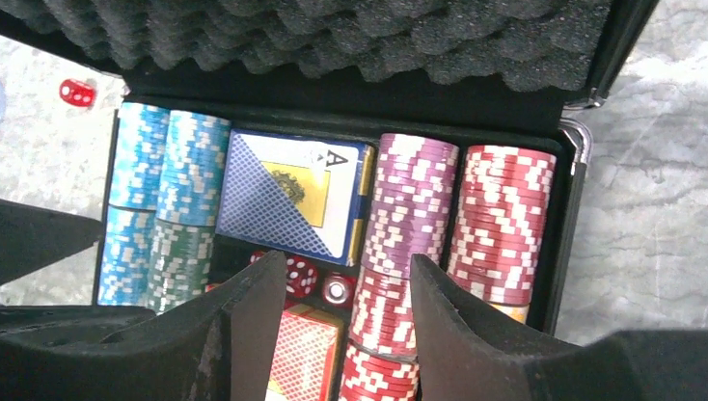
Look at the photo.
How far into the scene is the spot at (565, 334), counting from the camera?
0.210 meters from the camera.
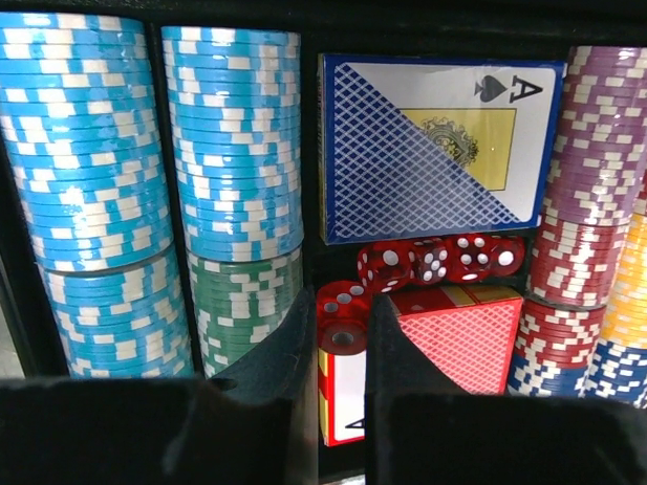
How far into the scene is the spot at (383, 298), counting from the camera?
0.133 meters from the camera.
